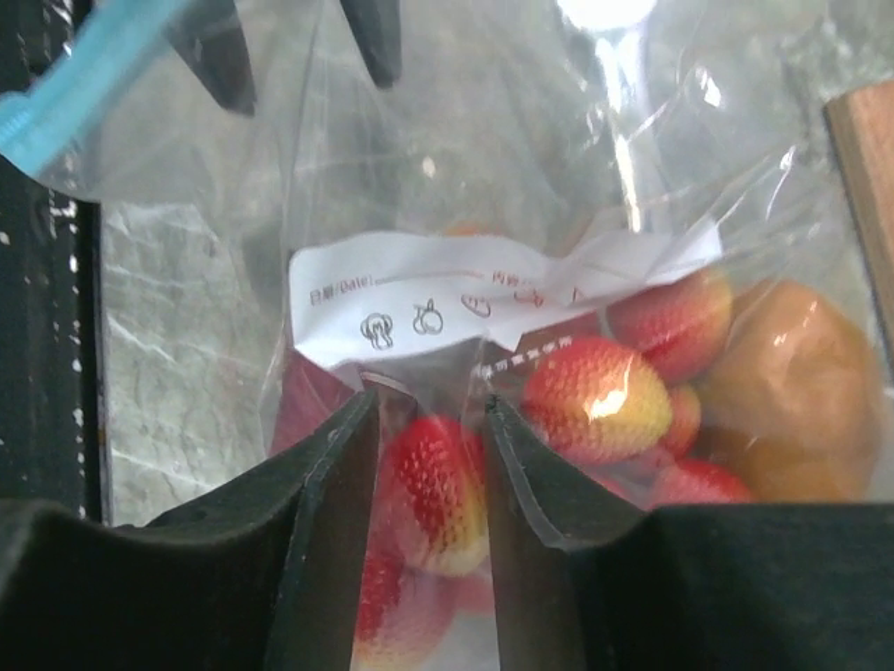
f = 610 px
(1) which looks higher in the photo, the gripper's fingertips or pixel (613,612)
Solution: the gripper's fingertips
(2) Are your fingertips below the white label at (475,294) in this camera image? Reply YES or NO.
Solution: YES
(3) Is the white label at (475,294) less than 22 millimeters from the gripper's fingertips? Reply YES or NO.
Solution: NO
